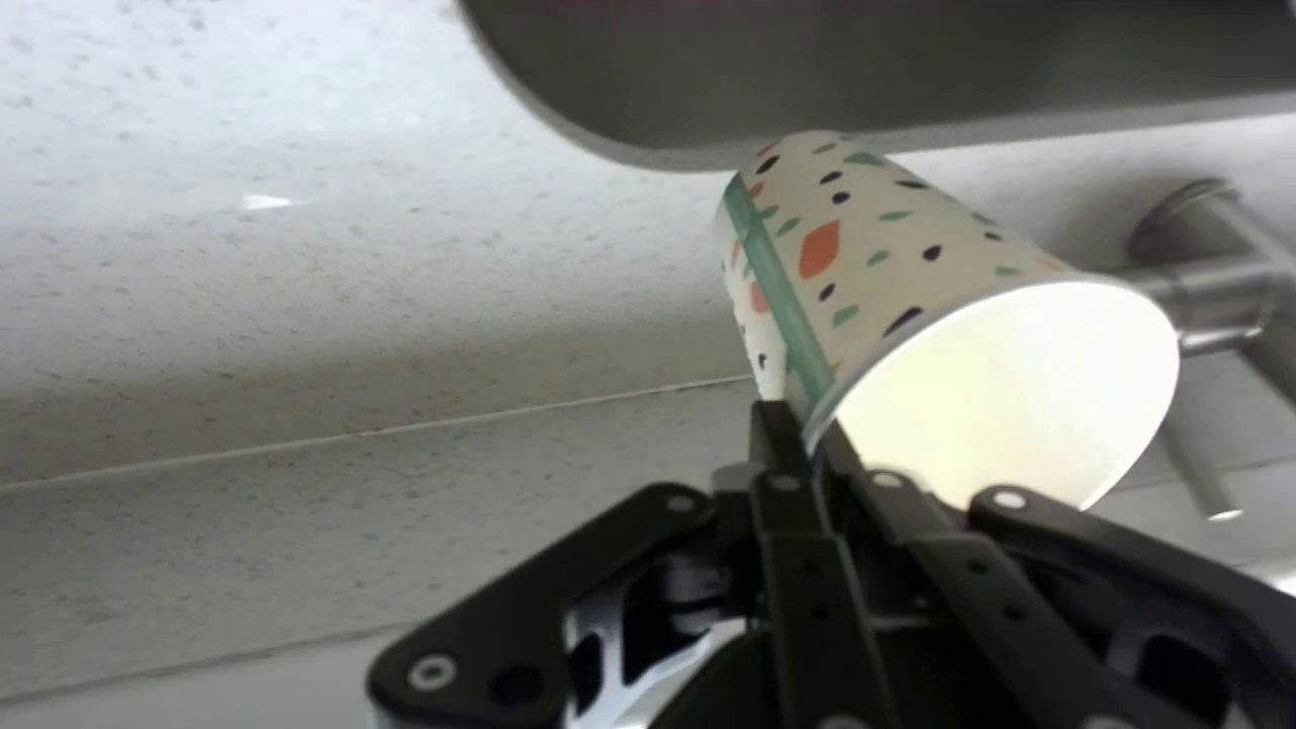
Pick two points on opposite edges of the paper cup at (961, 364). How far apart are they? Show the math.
True size ≈ 12.0 cm
Edges: (714, 236), (1137, 456)
Size in pixels = √((1137 − 714)² + (456 − 236)²) = 477 px
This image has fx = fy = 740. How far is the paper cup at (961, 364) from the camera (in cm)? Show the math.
Depth = focal length × true size / size in pixels = 740 × 12.0 / 477 = 18.6 cm
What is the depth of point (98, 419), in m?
0.321
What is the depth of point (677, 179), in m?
0.300
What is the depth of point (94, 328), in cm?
28.9
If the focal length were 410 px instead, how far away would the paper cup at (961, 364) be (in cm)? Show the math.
Depth = focal length × true size / size in pixels = 410 × 12.0 / 477 = 10.3 cm
